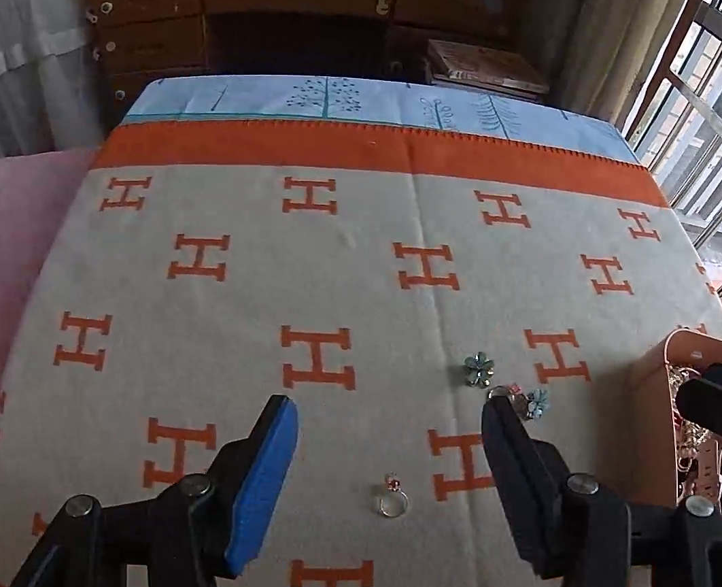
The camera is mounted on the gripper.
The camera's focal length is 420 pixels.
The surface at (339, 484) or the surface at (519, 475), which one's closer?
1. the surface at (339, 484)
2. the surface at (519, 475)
2.
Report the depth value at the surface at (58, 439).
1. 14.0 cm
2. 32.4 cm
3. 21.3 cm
3.
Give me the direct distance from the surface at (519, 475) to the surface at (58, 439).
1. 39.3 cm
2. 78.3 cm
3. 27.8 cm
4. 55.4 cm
3.
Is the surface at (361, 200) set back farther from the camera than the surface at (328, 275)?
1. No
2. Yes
2.
